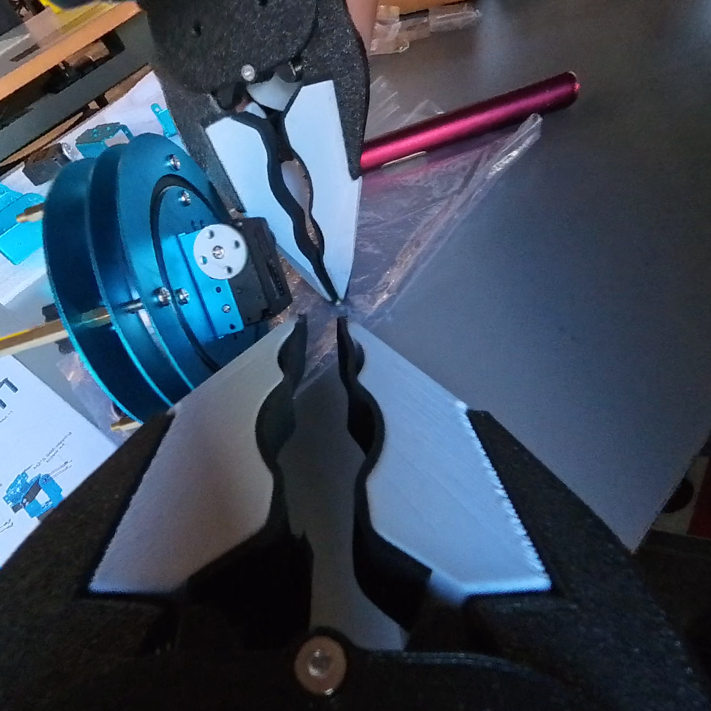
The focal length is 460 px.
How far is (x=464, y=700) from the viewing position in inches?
1.92

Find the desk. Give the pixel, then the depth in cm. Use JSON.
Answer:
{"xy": [613, 291], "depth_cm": 21.1}

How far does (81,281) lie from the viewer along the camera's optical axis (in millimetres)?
152

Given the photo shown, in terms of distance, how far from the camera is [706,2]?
0.335 metres

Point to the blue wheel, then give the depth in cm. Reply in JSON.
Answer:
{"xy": [135, 273], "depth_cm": 13.7}

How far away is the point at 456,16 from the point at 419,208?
268 millimetres

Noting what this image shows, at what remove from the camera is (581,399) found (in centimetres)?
18.4

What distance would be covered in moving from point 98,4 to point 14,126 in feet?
1.301

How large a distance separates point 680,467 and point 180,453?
0.162 m

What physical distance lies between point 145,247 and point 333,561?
0.129 metres

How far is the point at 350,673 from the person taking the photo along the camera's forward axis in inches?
1.99

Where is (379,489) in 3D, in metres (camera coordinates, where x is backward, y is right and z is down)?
(-0.078, 0.004, 0.023)

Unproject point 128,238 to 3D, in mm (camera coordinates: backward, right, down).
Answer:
(-139, -70, -36)

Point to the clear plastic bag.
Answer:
[422, 220]

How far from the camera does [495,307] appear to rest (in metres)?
0.223

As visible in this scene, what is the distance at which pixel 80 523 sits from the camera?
0.225 ft

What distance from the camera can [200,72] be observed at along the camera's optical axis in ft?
0.634
